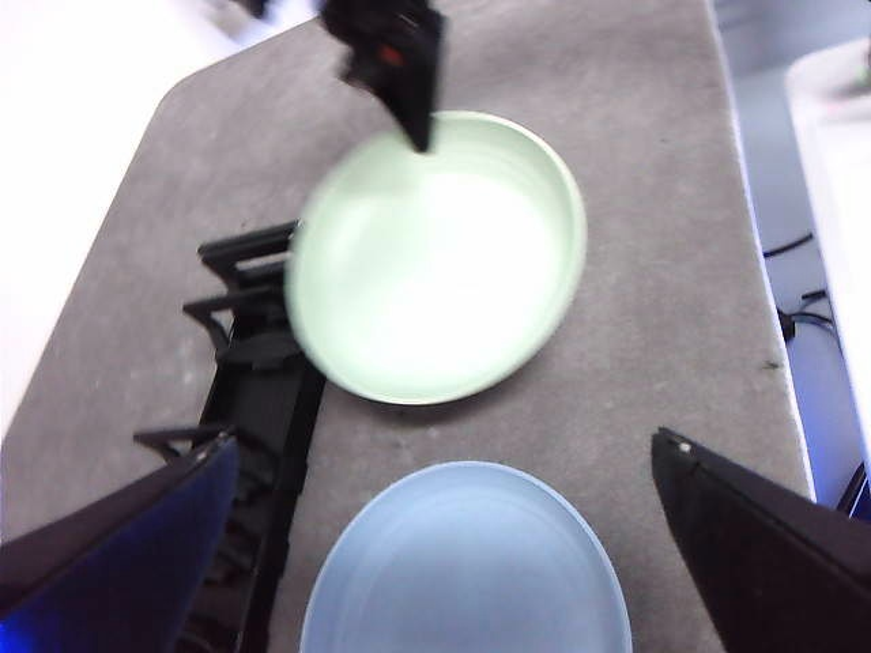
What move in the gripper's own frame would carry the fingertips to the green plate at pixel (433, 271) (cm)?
left 1.0 centimetres, down 5.0 centimetres, forward 33.0 centimetres
